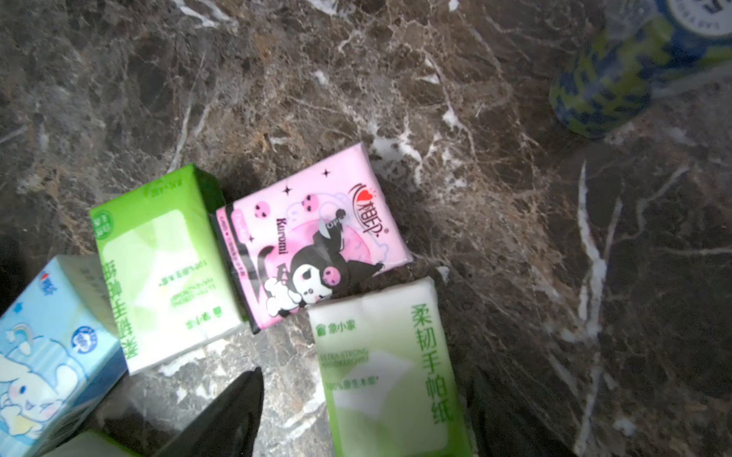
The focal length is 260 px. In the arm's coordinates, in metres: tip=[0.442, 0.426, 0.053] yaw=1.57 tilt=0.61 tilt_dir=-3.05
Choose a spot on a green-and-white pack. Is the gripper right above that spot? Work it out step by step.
Green-and-white pack: at (387, 376)
Spot straight below the gripper: (364, 378)
Error right in the image ≈ 0.009 m
Error up in the image ≈ 0.001 m
Image right, in the arm's axes = (cos(yaw), sin(yaw)) = (cos(1.57), sin(1.57)) = (0.001, 1.000)
Image up, in the arm's axes = (-sin(yaw), cos(yaw)) = (-1.000, 0.001)
Move = error right · image right + error up · image up = 0.009 · (0.001, 1.000) + 0.001 · (-1.000, 0.001) = (-0.001, 0.009) m
Target = tip + move = (0.442, 0.426) + (-0.001, 0.009) = (0.441, 0.435) m
Distance to move = √((-0.001)² + 0.009²) = 0.009 m
Lined up (within 0.02 m)? 0.009 < 0.02, so yes
